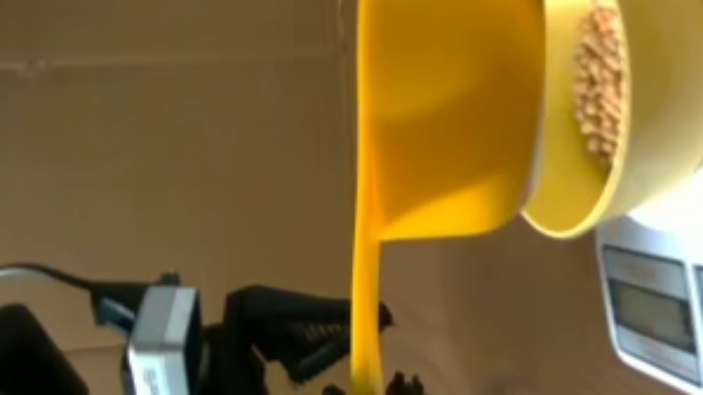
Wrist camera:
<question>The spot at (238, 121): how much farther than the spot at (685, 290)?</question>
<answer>Depth difference is 0.732 m.</answer>
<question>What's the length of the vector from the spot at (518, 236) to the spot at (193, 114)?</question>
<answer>Around 0.617 m.</answer>
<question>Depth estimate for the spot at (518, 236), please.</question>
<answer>I'd say 0.540 m.</answer>
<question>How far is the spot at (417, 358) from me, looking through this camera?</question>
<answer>Somewhere near 0.821 m.</answer>
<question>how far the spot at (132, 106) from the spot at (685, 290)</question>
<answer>Just about 0.840 m.</answer>
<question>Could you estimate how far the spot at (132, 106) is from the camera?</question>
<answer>Maybe 1.023 m.</answer>
